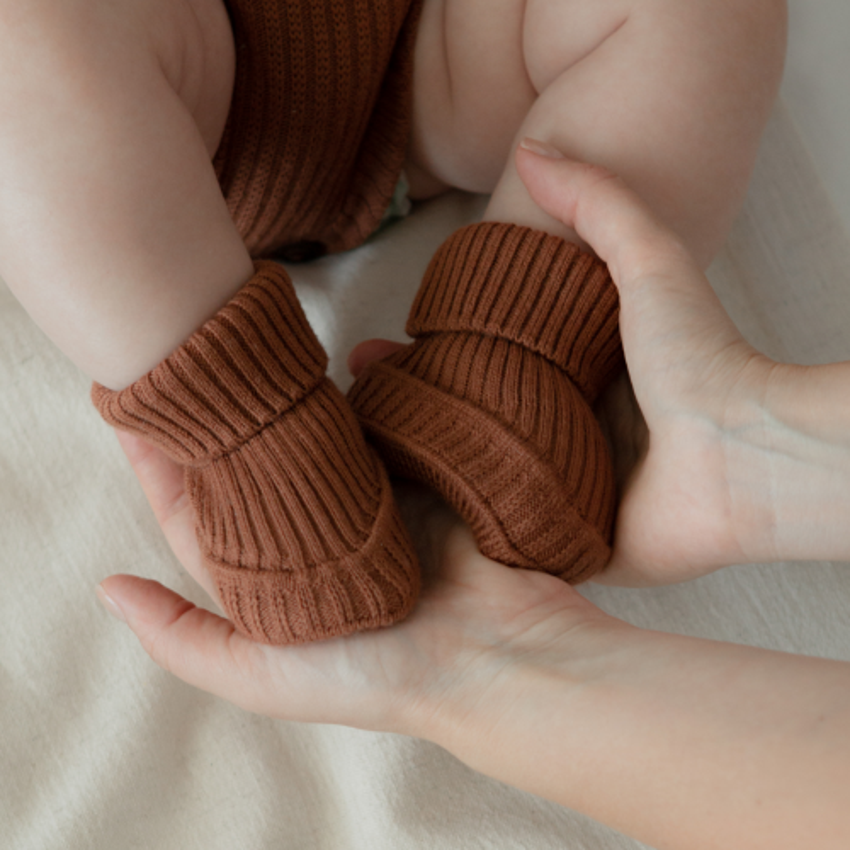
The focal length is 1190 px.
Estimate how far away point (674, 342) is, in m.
0.351
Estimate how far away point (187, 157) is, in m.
0.339
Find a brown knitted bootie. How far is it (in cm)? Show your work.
Pixel: (276, 473)
Edge pixels: (208, 323), (351, 629)
Size in pixels = √((351 − 208)² + (629 − 323)²) = 338 px
Real size ≈ 9.7 cm
Distance = focal length × real size ÷ size in pixels = 1190 × 9.7 ÷ 338 = 34.2 cm
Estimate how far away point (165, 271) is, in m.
0.335
